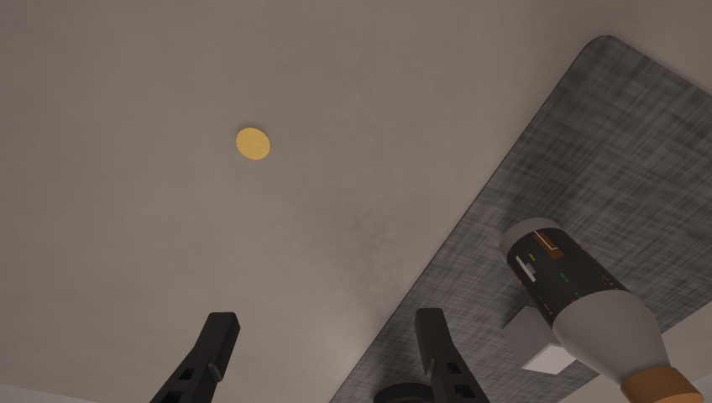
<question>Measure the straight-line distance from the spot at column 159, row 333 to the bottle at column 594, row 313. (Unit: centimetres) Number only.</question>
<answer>38.9</answer>
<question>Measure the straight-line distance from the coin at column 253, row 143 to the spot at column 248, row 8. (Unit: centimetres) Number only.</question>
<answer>8.0</answer>
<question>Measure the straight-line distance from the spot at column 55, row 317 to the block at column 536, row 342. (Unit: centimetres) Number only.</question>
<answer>48.3</answer>
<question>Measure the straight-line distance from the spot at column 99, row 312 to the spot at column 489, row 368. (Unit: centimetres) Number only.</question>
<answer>45.3</answer>
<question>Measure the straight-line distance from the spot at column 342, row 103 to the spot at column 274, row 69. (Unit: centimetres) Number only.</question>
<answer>4.7</answer>
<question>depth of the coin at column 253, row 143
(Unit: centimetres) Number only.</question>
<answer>20.3</answer>
